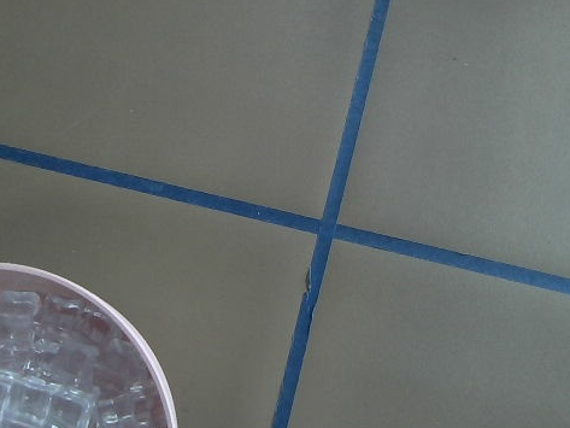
- Estimate the camera's range to the spot at (187,310). Give it in m. Format: JSON
- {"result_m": 0.374}
- how far is the spot at (84,334) from the spot at (187,310) in real life
Give it in m. Format: JSON
- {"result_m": 0.071}
- How far from the camera would you say the spot at (395,39) is (m)? Format: JSON
- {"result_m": 0.392}
- How far do you reckon the spot at (63,97) is from the spot at (395,39) (m)? Format: JSON
- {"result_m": 0.238}
- When you look at this picture and think about how far things are from the camera, which would you say is nearer, the spot at (84,334) or the spot at (93,115)? Format: JSON
- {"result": "spot at (84,334)"}
- Would you say the spot at (63,97) or the spot at (15,356) is farther from the camera? Format: JSON
- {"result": "spot at (63,97)"}
